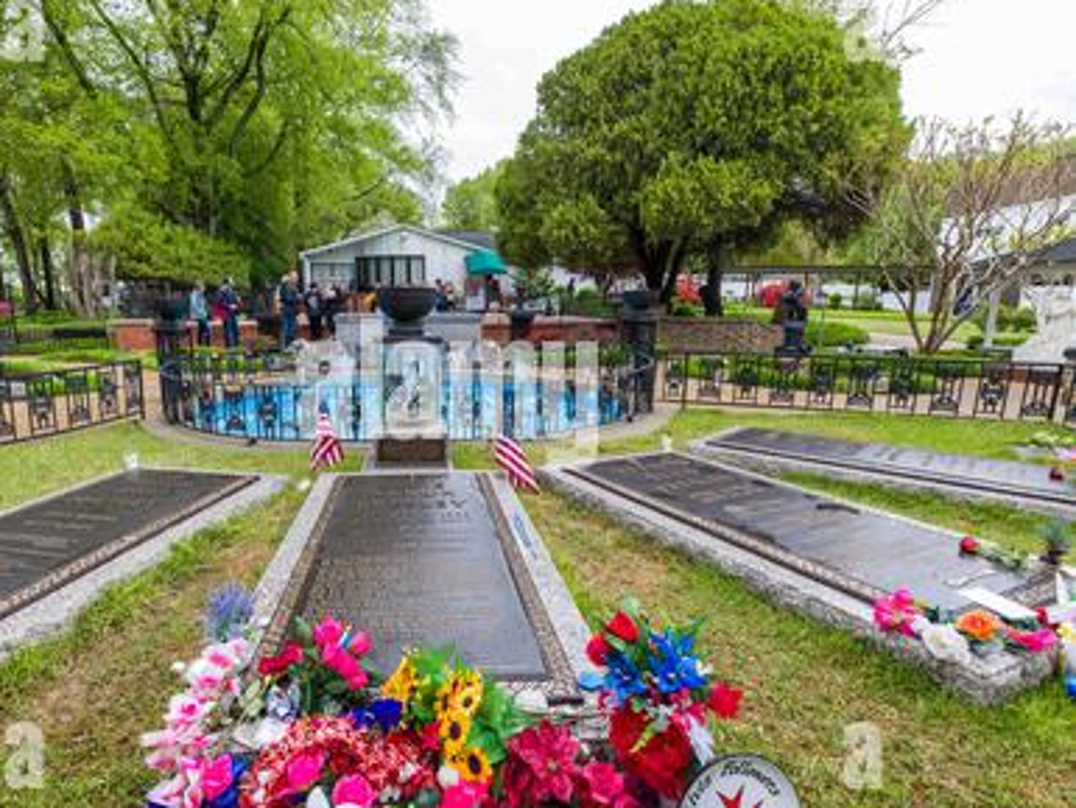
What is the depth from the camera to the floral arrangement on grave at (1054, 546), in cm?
410.9
